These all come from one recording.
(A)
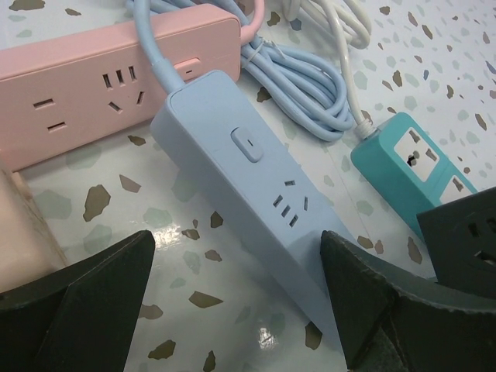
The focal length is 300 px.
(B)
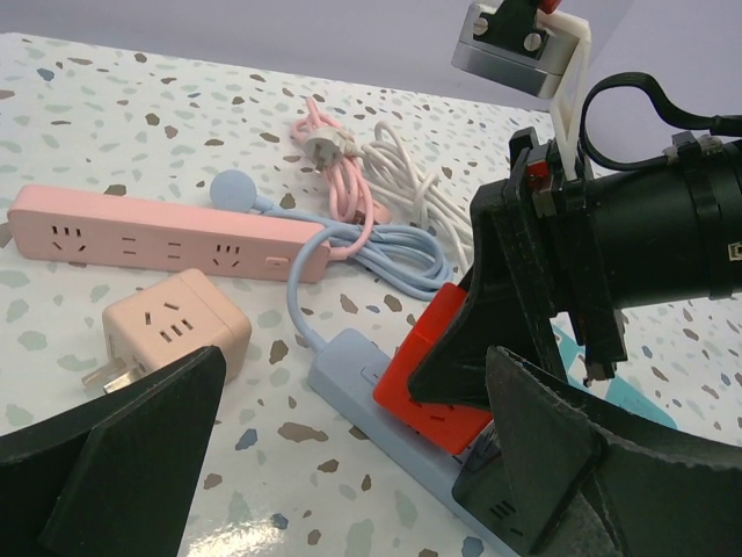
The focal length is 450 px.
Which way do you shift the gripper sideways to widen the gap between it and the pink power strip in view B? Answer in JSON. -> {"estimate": "right"}
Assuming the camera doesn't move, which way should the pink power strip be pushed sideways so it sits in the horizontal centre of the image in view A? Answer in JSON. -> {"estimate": "right"}
